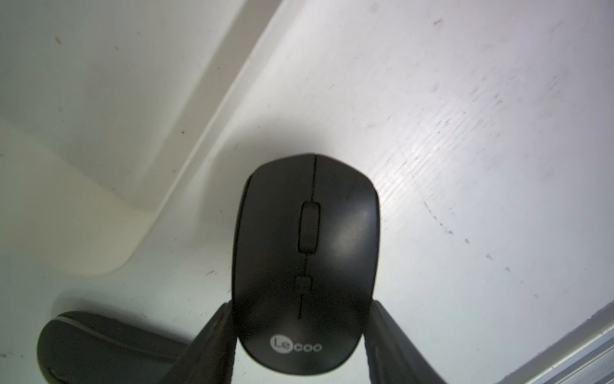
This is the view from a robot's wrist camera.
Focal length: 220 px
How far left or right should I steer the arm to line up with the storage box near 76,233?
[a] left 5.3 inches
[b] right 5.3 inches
a

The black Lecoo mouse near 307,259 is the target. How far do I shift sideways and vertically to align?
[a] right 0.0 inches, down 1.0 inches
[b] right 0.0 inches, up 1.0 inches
b

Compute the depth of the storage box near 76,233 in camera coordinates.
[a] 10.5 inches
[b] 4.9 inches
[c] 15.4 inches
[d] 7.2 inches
b

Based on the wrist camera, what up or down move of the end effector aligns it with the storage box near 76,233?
up 0.4 inches

